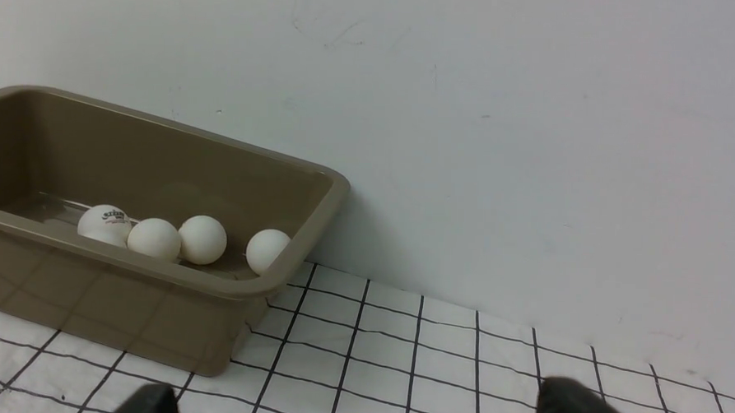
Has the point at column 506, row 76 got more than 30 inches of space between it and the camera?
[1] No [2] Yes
[1] No
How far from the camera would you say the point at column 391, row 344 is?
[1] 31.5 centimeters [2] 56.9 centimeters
[2] 56.9 centimeters
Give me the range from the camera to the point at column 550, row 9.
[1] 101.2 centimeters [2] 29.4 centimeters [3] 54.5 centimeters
[3] 54.5 centimeters
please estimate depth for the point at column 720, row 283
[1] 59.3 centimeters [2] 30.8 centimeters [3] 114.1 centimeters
[1] 59.3 centimeters
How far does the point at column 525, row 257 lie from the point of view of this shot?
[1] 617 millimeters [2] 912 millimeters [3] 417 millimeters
[1] 617 millimeters
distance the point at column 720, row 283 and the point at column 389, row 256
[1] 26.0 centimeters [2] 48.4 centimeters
[1] 26.0 centimeters
